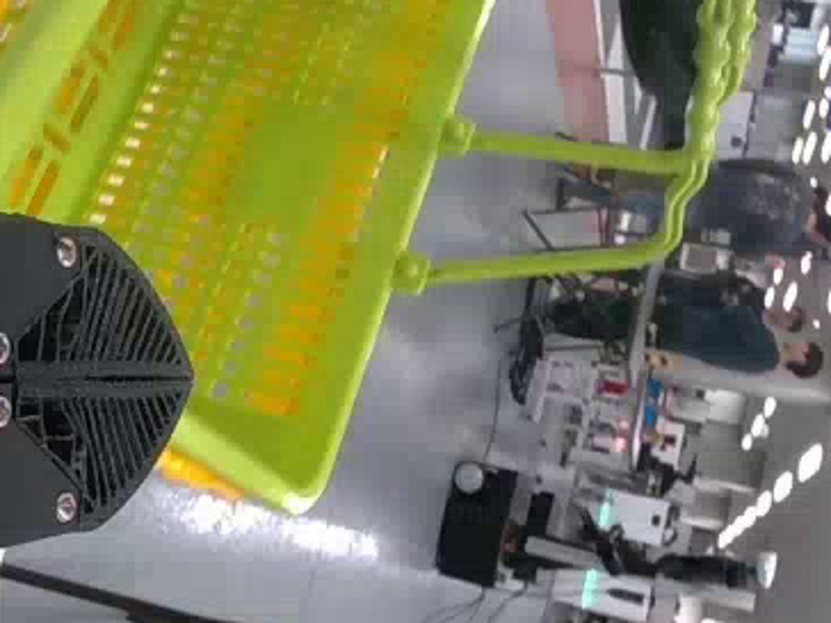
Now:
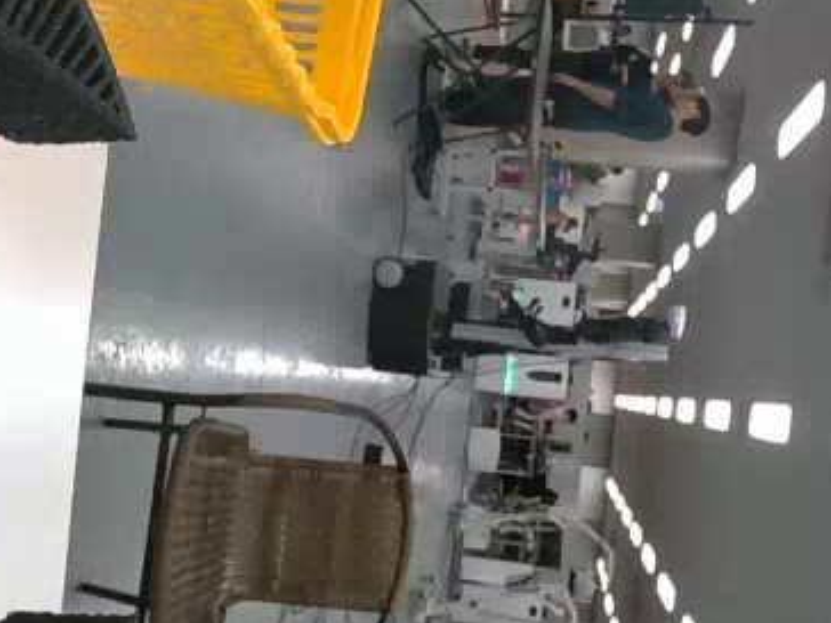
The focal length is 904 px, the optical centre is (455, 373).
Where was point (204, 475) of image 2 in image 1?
out of view
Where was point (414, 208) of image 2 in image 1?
[506, 413]
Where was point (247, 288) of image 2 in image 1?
hidden
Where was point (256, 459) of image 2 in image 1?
out of view
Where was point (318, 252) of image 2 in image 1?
[396, 451]
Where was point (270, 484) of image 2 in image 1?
out of view
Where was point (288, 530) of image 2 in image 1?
out of view
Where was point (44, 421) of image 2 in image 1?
out of view
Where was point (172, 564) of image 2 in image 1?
out of view
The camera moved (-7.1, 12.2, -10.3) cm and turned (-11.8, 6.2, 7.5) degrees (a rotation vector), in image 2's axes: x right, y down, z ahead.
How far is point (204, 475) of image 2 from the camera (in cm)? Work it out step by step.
In image 1: out of view, so can't triangulate
Estimated depth ~ 164.6 cm
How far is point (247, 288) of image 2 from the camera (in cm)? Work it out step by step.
In image 1: hidden, so can't triangulate
Estimated depth ~ 290.1 cm
